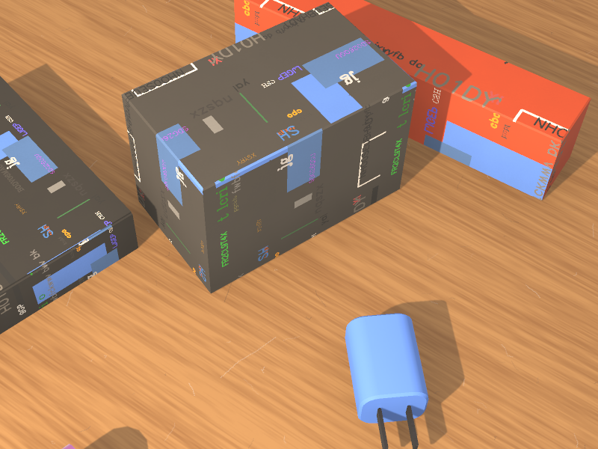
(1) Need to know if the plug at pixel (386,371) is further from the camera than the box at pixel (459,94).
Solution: no
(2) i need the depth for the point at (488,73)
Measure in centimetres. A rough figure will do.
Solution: That's 50cm.
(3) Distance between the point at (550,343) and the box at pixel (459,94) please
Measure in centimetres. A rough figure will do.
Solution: ~13cm
